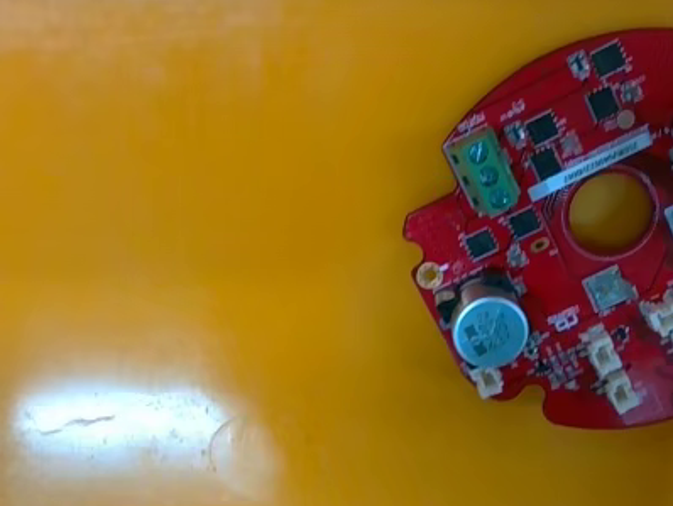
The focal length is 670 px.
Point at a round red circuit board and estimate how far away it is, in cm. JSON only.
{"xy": [607, 234], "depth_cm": 15.0}
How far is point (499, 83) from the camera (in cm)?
14.1
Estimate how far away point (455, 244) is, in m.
0.15
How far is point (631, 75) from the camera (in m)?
0.14
